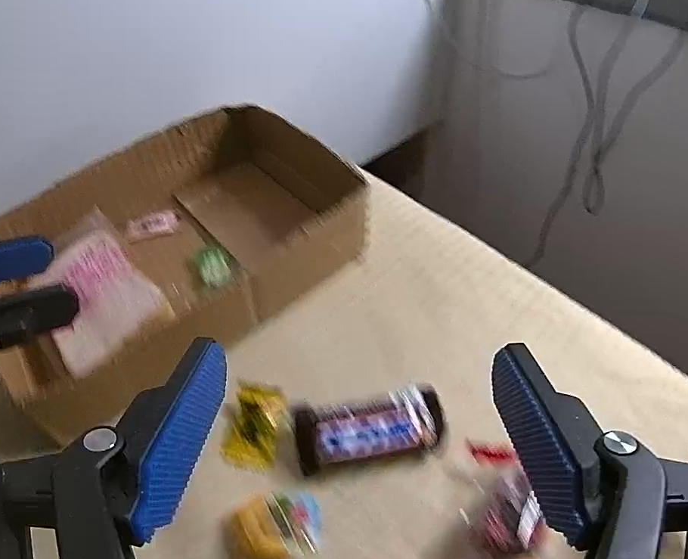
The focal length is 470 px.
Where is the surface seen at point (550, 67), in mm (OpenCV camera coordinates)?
(268, -269, 514)

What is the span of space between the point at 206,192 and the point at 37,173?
152 millimetres

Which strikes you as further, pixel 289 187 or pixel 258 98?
pixel 258 98

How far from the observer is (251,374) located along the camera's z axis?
0.28m

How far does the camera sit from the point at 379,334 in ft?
0.98

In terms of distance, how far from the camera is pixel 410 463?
0.24 metres

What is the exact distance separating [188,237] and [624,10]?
1.685ft

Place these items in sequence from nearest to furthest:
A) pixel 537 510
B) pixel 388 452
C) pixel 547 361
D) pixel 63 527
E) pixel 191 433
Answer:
pixel 63 527 < pixel 191 433 < pixel 537 510 < pixel 388 452 < pixel 547 361

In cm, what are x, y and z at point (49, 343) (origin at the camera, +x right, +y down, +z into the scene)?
(-18.6, 4.5, 25.2)

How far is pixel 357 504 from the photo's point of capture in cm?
22.8

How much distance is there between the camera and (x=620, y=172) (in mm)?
512

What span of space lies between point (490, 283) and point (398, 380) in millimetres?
102

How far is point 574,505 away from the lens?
6.5cm

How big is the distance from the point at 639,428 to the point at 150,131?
44.9 centimetres

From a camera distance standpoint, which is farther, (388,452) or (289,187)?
(289,187)

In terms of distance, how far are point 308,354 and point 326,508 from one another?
0.10m

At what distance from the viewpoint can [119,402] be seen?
0.797 ft

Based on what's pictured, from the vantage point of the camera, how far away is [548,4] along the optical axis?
0.46 metres

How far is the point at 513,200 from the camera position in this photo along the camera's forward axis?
68.3 centimetres

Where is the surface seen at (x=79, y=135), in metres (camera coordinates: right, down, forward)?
(-0.222, -0.114, 0.328)

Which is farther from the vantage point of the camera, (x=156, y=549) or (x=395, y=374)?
(x=395, y=374)

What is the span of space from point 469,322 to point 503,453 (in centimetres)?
9.8

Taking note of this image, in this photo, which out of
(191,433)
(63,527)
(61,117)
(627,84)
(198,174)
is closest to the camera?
(63,527)
